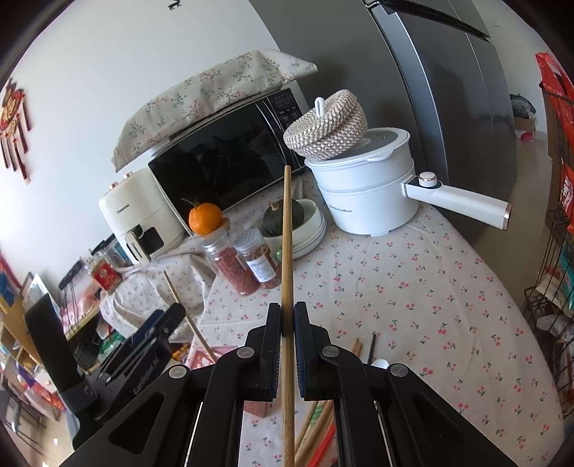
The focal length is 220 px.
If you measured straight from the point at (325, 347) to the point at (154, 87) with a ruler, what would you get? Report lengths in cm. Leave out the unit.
102.6
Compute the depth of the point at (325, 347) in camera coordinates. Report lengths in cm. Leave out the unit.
8.1
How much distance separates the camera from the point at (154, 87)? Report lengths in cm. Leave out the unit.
57.8
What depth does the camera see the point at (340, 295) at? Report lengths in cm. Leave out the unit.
37.3
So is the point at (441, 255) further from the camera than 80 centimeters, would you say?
No
